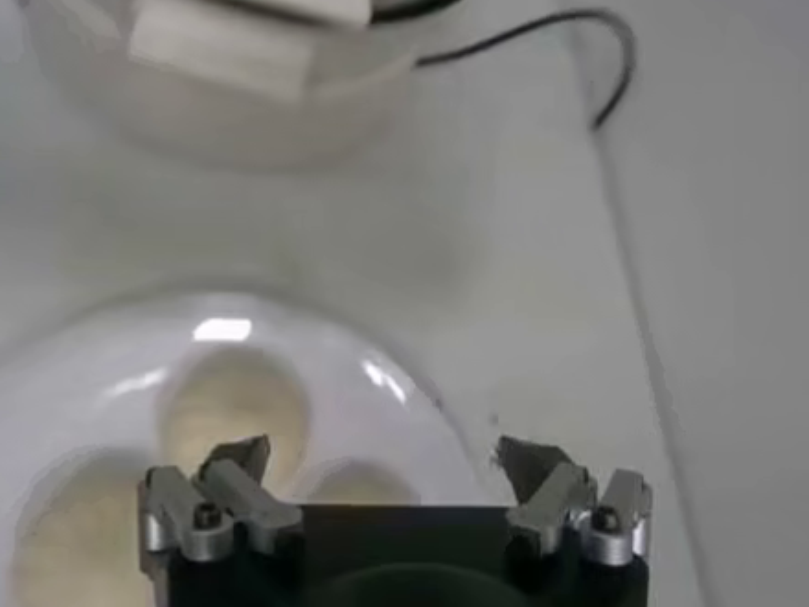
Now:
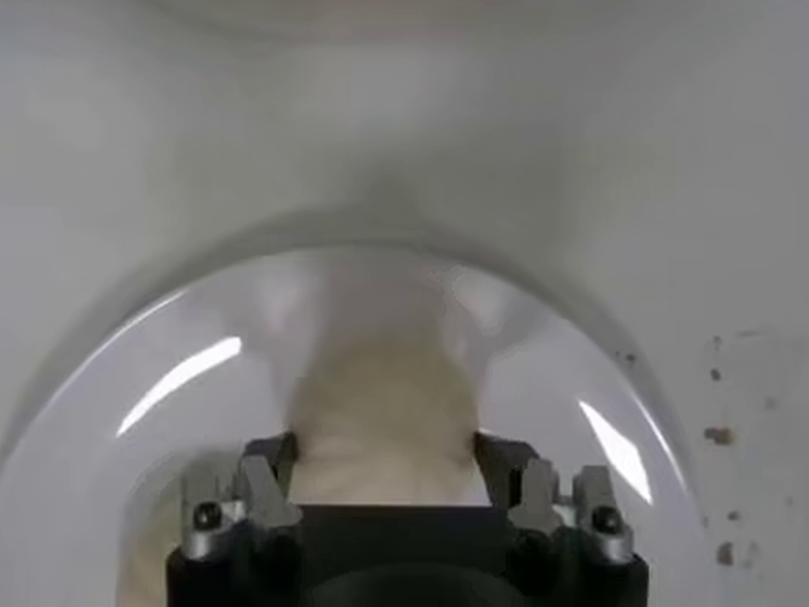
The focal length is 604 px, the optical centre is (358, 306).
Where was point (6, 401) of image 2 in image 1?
out of view
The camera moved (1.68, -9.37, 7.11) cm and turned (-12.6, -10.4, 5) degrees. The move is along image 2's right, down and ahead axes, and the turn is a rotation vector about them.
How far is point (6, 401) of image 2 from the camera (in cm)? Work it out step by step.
In image 1: out of view, so can't triangulate
Estimated depth ≈ 27.7 cm
